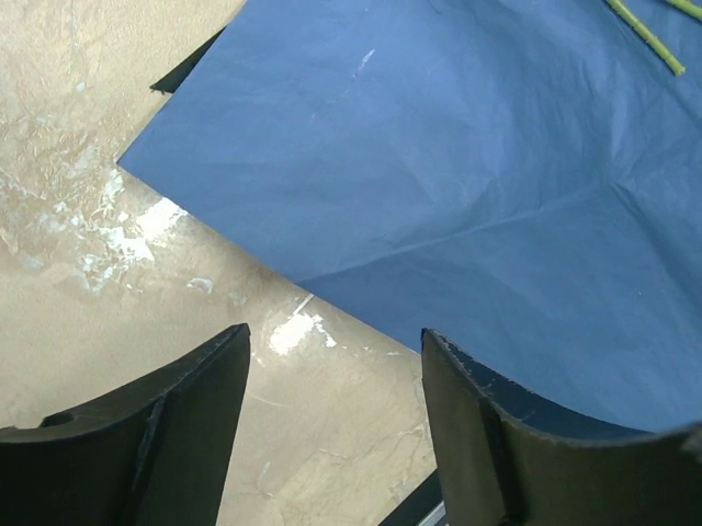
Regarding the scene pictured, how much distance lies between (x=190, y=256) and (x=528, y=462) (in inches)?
9.02

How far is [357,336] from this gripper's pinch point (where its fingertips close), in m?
0.14

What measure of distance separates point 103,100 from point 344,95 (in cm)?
13.0

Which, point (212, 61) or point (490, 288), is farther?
point (490, 288)

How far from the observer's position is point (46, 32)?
21.7 centimetres

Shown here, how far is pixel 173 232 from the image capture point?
0.808ft

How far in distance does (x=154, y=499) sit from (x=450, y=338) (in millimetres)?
181

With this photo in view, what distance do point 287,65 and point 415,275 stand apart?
13.6cm

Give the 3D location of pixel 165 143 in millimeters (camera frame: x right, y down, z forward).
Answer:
(-97, -62, 214)

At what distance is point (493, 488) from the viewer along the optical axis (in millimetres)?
74

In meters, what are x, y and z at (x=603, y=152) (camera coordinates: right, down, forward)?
(0.173, -0.080, 0.297)

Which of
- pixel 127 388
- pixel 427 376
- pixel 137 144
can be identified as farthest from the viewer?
pixel 137 144

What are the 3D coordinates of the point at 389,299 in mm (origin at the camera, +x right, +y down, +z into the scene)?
(17, 18, 234)

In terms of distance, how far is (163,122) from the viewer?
0.21 metres

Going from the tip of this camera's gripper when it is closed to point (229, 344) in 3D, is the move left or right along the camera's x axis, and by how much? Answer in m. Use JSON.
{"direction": "left", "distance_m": 0.029}

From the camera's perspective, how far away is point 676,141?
0.31 meters

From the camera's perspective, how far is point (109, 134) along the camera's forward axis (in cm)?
23.1

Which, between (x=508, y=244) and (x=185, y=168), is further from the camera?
(x=508, y=244)

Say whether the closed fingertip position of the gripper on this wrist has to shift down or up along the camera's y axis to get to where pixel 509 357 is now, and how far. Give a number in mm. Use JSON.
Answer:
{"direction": "down", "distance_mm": 28}

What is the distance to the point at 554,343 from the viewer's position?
0.25m

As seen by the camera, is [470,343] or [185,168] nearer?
[185,168]

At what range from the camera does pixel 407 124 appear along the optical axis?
25.0cm

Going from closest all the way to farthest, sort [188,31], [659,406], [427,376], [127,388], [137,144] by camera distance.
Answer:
1. [127,388]
2. [427,376]
3. [137,144]
4. [188,31]
5. [659,406]

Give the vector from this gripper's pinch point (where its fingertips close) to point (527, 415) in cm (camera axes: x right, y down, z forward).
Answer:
(3.8, 0.2, -7.3)

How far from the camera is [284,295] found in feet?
0.87

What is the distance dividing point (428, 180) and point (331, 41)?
0.10 metres

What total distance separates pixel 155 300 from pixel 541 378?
0.749ft
